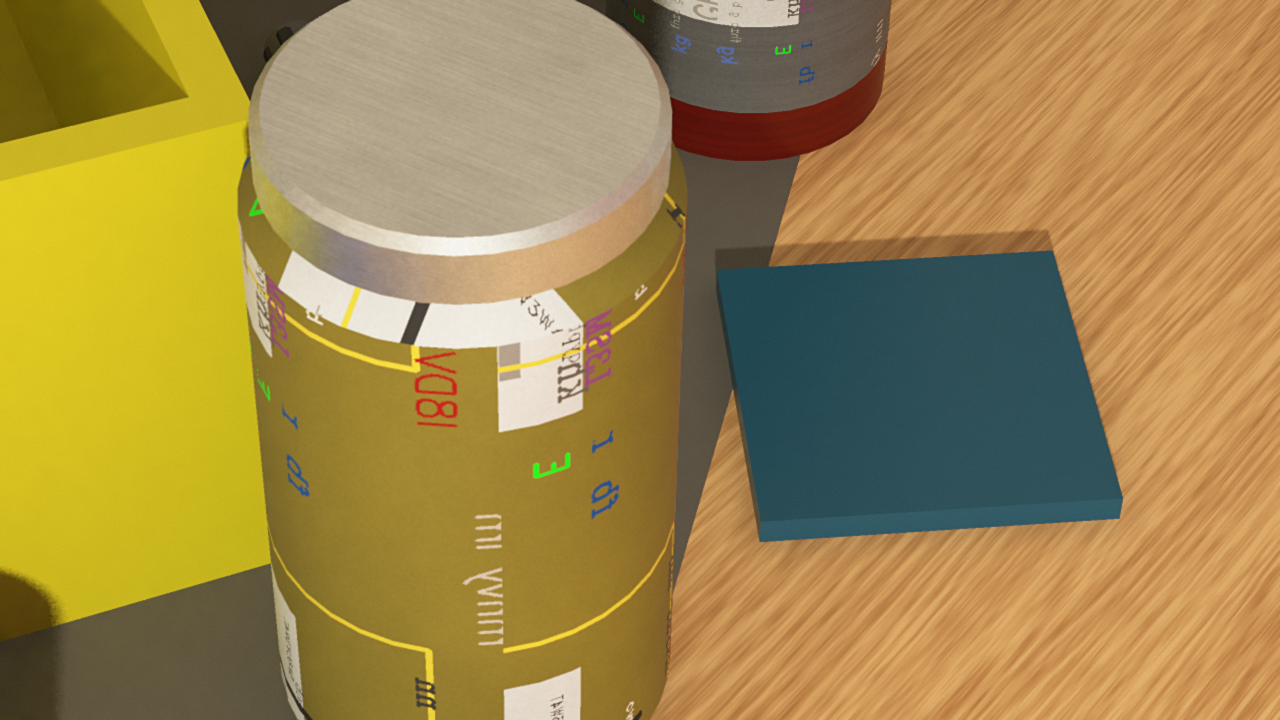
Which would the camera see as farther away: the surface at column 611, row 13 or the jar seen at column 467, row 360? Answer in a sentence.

The farther one is the surface at column 611, row 13.

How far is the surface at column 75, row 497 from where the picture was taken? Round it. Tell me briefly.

Maybe 0.63 m.

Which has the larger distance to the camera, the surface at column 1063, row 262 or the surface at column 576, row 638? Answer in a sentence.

The surface at column 1063, row 262 lies farther out.

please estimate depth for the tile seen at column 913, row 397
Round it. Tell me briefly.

Close to 0.70 m.

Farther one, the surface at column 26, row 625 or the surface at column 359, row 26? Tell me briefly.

the surface at column 26, row 625

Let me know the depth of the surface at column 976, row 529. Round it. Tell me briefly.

Approximately 0.68 m.

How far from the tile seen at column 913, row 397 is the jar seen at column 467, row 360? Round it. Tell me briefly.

About 0.19 m apart.

